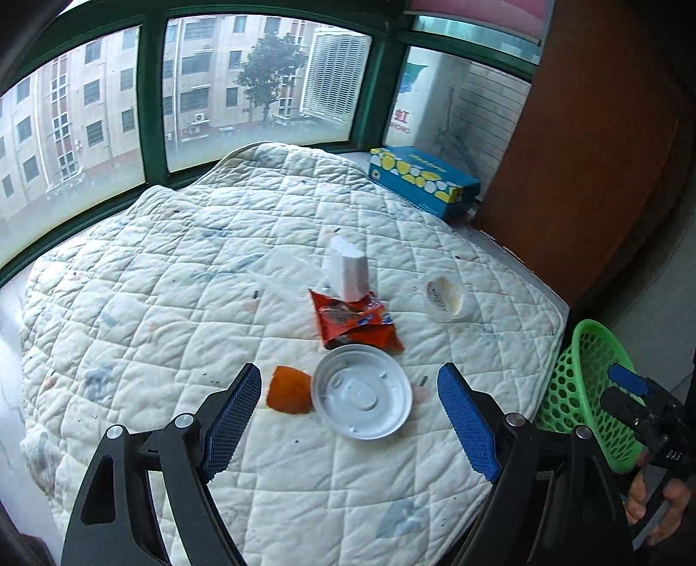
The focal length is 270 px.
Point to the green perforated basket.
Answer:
[583,392]

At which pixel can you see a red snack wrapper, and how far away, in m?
(354, 320), 0.273 m

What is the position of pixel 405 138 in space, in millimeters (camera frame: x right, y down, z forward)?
(233, -631, 920)

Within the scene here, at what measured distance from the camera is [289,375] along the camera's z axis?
0.227m

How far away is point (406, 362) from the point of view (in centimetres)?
28.6

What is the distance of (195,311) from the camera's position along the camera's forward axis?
280 millimetres

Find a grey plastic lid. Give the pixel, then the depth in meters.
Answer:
(362, 391), 0.250 meters

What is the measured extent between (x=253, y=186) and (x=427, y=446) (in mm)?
534

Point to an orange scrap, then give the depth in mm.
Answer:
(289, 389), 223 mm

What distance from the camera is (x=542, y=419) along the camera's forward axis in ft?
0.952

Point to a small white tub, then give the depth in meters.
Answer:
(443, 294), 0.334 meters

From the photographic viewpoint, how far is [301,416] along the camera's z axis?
22.7cm

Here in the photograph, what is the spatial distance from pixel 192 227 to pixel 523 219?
0.618 meters

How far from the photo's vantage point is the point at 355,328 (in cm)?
27.2

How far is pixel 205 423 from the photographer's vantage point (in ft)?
0.228

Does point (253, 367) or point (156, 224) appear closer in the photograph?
point (253, 367)

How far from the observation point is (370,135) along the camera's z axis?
0.749 metres

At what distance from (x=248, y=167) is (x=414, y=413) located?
1.832 ft

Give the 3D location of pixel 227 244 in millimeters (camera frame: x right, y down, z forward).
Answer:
(-179, -78, 367)

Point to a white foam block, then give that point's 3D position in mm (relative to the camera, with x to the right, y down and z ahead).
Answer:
[346, 267], at (-1, -31, 289)

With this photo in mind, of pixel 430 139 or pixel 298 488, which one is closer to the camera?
pixel 298 488

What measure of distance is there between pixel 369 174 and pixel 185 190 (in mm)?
423
